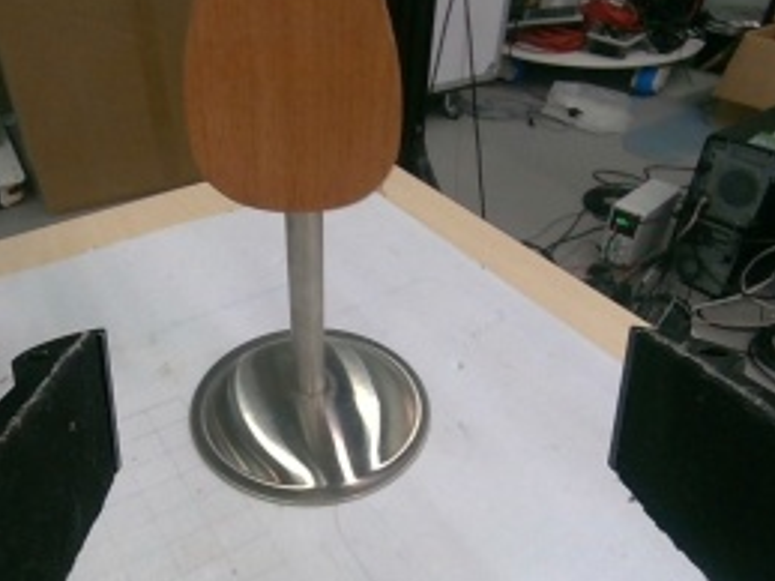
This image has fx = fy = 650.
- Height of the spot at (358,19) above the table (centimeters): 24.2
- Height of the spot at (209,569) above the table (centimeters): 0.0
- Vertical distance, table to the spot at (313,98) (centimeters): 21.7
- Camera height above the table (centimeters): 29.6
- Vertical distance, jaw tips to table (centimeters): 21.9
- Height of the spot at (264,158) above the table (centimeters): 19.5
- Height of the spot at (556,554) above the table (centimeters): 0.0
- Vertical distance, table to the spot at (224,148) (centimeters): 19.9
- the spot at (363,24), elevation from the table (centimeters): 24.0
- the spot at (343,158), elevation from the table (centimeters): 19.5
